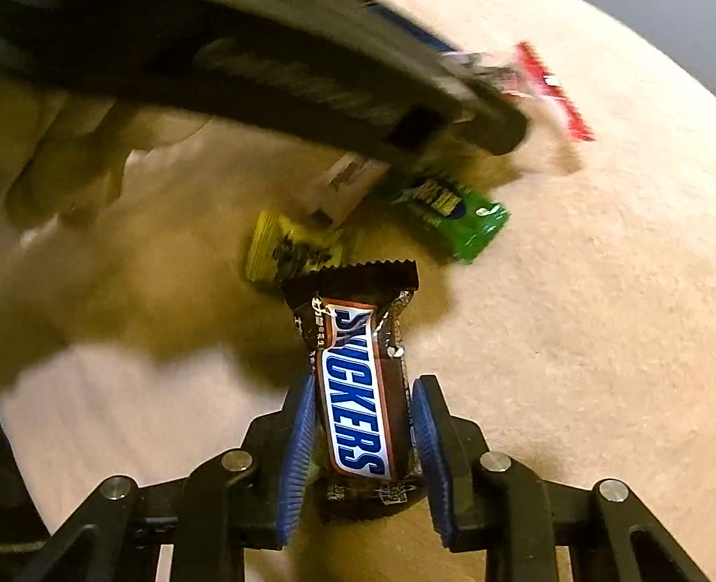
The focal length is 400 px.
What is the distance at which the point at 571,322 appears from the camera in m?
0.12

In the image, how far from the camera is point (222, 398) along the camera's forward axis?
0.15 m

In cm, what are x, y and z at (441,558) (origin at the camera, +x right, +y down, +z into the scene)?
(2.8, 9.1, 11.3)

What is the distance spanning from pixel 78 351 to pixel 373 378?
16.0 cm

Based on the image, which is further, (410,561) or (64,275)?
(64,275)

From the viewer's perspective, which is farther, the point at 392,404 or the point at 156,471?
the point at 156,471

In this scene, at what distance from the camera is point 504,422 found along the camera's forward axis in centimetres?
12.2

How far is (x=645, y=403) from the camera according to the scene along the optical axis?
0.11 metres

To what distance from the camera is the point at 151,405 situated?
153 mm

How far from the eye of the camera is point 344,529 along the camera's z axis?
123 millimetres

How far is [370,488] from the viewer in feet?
0.35

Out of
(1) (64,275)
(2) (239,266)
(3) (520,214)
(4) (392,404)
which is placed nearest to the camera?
(4) (392,404)

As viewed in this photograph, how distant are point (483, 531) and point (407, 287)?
70 mm

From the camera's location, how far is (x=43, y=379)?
17.2 cm

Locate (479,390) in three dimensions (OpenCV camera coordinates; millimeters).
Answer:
(40, 33, 126)

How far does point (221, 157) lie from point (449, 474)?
0.16 meters

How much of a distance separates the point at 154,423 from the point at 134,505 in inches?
3.93

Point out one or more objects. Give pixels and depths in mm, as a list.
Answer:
- tablecloth (651, 328): 115 mm
